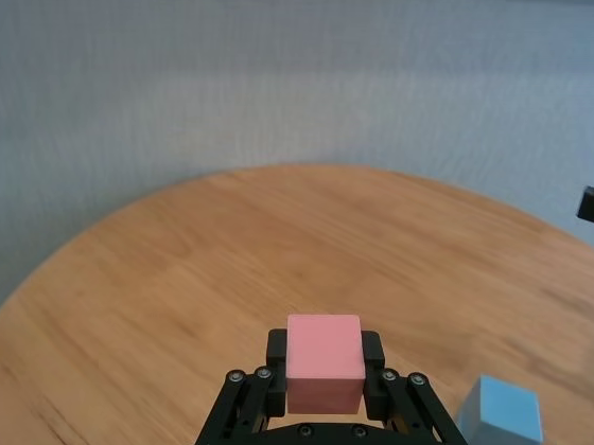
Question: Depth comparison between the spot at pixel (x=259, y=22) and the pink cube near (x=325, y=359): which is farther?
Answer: The spot at pixel (x=259, y=22)

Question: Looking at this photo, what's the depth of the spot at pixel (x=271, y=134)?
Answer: 20.6 inches

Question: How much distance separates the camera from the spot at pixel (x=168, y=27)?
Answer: 16.3 inches

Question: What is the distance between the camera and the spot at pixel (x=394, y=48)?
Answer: 20.7 inches

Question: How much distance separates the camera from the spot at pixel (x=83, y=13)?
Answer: 15.0 inches

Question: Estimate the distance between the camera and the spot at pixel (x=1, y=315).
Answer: 11.9 inches

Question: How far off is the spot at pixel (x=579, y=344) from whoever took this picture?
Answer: 13.2 inches

